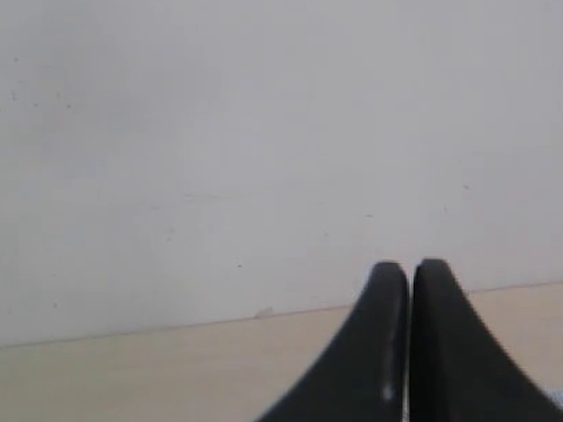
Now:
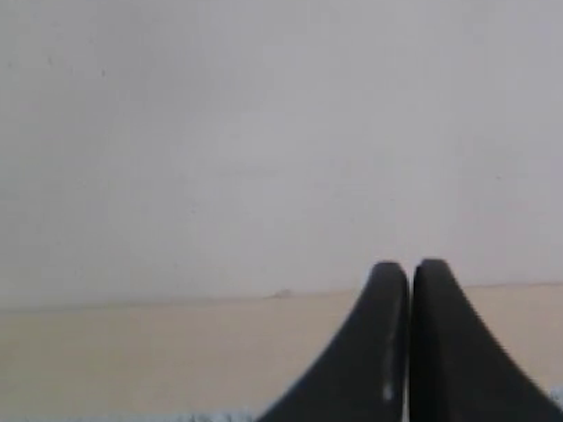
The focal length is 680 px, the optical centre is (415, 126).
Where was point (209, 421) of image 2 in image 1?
out of view
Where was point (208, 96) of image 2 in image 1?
[176, 130]
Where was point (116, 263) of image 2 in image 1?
[96, 297]
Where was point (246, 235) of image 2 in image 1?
[225, 262]
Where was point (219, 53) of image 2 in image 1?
[184, 88]
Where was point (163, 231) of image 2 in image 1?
[141, 264]
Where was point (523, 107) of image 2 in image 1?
[488, 123]
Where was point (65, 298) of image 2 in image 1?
[47, 334]
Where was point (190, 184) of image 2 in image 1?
[164, 217]
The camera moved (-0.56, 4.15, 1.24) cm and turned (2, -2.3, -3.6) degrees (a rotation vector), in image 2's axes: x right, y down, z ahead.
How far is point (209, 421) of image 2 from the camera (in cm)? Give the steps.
In image 1: out of view, so can't triangulate
Depth ~ 55.7 cm
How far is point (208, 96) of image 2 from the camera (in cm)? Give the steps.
In image 1: (176, 130)
Lens distortion: small
Corrected for the turn = (176, 130) rotated by (-2, 2.3, 3.6) degrees = (206, 140)
Parallax in y = 140 - 96 = 44 px
Pixels from centre = 140 - 126 = 14 px
Depth = (focal length * move down - pixels from centre * move ahead) / parallax = (680 * 4.15 - 14 * 1.24) / 44 = (2822 - 17.36) / 44 = 2804.64 / 44 = 63.7 cm
